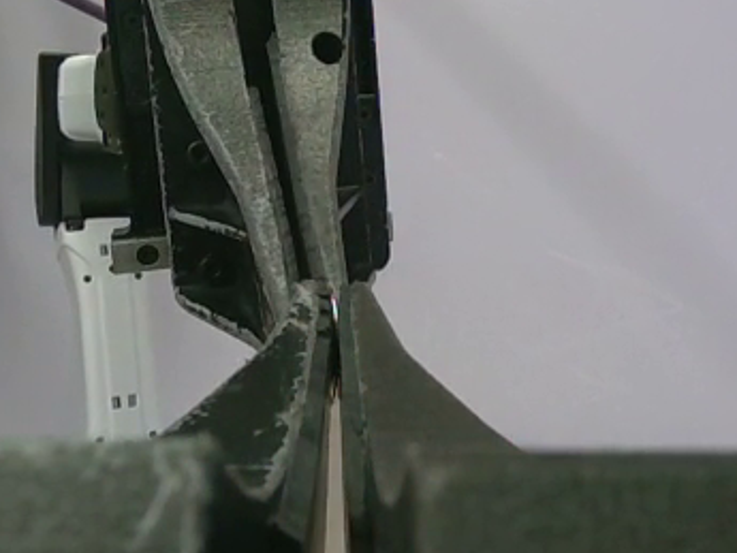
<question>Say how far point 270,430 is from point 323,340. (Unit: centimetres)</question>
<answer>3.2 cm</answer>
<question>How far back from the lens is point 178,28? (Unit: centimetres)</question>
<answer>19.2 cm</answer>
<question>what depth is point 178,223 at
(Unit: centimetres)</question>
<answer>21.4 cm</answer>
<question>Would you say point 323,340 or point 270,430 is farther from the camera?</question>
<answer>point 323,340</answer>
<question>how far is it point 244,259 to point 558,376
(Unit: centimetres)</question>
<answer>73.9 cm</answer>
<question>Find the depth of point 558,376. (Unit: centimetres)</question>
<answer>89.4 cm</answer>
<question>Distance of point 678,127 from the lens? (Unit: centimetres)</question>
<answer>82.5 cm</answer>
